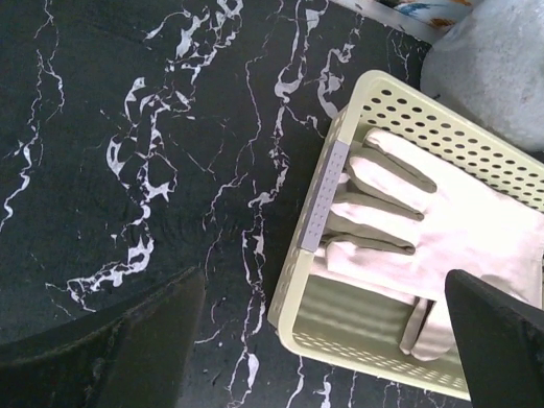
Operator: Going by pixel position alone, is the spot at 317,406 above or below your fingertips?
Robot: Below.
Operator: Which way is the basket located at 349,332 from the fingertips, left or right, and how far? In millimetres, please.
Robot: 20 millimetres right.
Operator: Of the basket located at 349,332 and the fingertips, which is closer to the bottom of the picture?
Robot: The basket located at 349,332.
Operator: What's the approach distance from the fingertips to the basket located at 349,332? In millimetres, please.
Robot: 80 millimetres.
